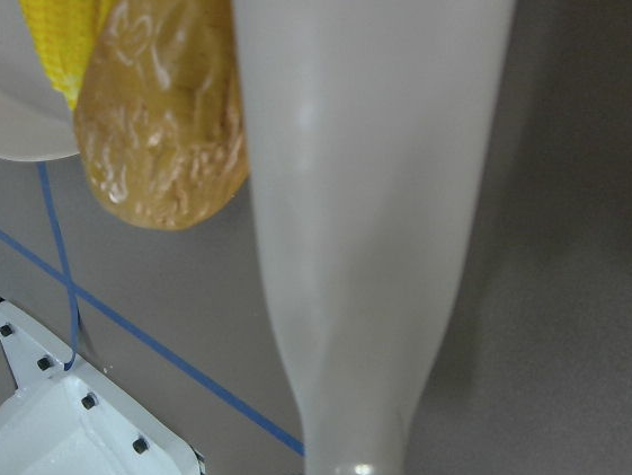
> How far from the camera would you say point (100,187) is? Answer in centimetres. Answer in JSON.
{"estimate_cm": 17.8}
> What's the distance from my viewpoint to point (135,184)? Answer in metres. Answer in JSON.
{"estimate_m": 0.168}
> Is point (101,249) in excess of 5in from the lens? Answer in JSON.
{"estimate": true}
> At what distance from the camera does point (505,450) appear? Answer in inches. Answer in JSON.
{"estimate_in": 7.6}
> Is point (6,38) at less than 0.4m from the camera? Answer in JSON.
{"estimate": true}
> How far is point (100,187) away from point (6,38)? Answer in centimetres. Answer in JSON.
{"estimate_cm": 15.4}
